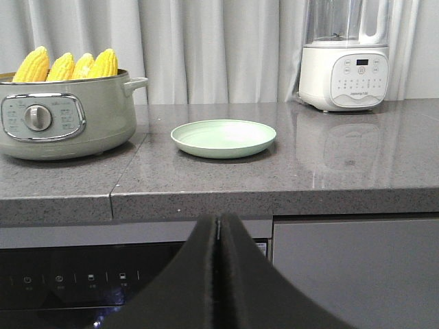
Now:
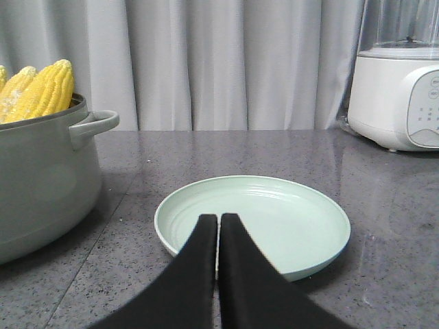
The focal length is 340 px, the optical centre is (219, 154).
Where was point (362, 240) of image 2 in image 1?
[286, 146]
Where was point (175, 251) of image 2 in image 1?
[184, 144]
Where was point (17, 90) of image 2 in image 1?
[86, 66]
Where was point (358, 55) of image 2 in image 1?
[303, 47]
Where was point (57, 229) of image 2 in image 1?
[118, 138]
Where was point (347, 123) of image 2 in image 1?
[299, 96]
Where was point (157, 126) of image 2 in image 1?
[161, 101]
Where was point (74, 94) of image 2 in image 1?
[118, 69]
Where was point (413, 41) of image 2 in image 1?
[340, 36]
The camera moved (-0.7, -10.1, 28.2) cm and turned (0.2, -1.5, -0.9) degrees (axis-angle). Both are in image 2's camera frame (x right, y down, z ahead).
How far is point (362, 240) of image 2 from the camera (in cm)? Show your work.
Match in image 1: (286, 146)
Lens distortion: small
Without the rotation = (286, 146) rotated by (-0.2, 1.5, 0.9) degrees = (295, 148)
Shift in y = 148 - 240 = -92 px
Pixels from centre = 148 - 154 = -6 px
Depth = (focal length * move down - pixels from centre * move ahead) / shift = (340 * (-10.1) - (-6) * 28.2) / (-92) = (-3434 - (-169.2)) / (-92) = -3264.8 / (-92) = 35.5 cm
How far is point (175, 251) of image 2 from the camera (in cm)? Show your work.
Match in image 1: (184, 144)
Lens distortion: small
Without the rotation = (184, 144) rotated by (-0.2, 1.5, 0.9) degrees = (193, 145)
Shift in y = 145 - 251 = -106 px
Pixels from centre = 145 - 154 = -9 px
Depth = (focal length * move down - pixels from centre * move ahead) / shift = (340 * (-10.1) - (-9) * 28.2) / (-106) = (-3434 - (-253.8)) / (-106) = -3180.2 / (-106) = 30.0 cm
